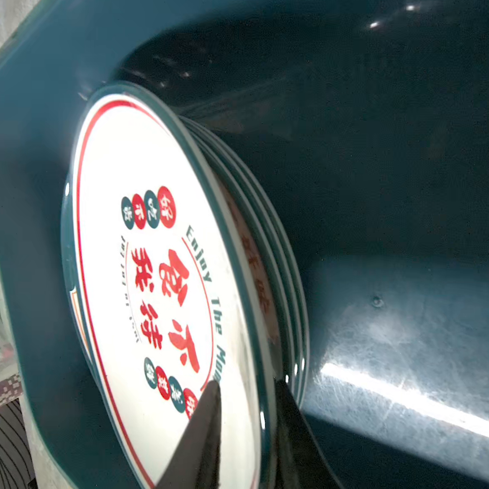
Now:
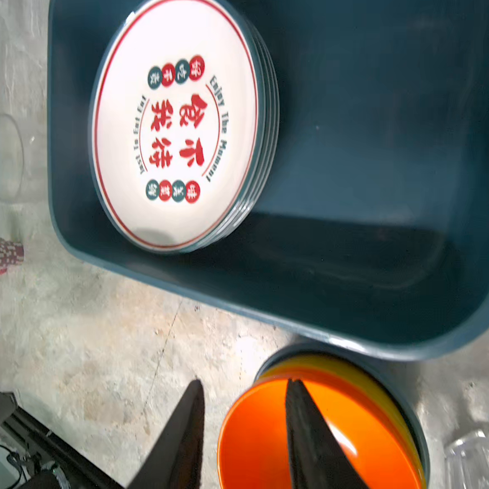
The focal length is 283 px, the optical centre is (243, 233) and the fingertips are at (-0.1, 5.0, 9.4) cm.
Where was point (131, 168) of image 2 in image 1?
[125, 329]
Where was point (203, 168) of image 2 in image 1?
[201, 379]
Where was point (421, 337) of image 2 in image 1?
out of view
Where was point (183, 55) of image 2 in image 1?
[148, 184]
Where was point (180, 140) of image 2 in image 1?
[166, 316]
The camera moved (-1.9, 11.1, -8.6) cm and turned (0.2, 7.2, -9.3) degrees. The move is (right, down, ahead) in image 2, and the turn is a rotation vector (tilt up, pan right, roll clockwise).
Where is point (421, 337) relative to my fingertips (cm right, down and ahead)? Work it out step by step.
In image 1: out of view, so can't triangulate
Depth by eye ≈ 13.6 cm
Right of the camera ≈ 8.5 cm
Down from the camera ≈ 4.7 cm
From the fingertips = (right, down, depth) − fingertips = (8.5, 4.7, 13.6) − (-0.1, 5.0, 9.4) = (8.6, -0.3, 4.2) cm
If I closed now, would that point be between the fingertips? no
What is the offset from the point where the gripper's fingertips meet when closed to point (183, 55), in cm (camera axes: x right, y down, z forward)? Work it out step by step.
In image 1: (148, 184)
Lens distortion: small
Corrected for the turn = (148, 184) rotated by (-0.2, -7.2, 9.3) degrees = (117, 164)
Parallax in y = 164 − 55 = 109 px
Pixels from centre = 164 − 233 = -69 px
Depth = (focal length × move down − pixels from centre × move ahead) ÷ parallax = (283 × 11.1 − (-69) × (-8.6)) ÷ 109 = (3141.3 − 593.4) ÷ 109 = 2547.9 ÷ 109 = 23.4 cm
Right of the camera ≈ -5.0 cm
Down from the camera ≈ -13.9 cm
From the fingertips = (right, down, depth) − fingertips = (-5.0, -13.9, 23.4) − (-0.1, 5.0, 9.4) = (-4.9, -18.9, 14.0) cm
If I closed now, would that point be between the fingertips? no
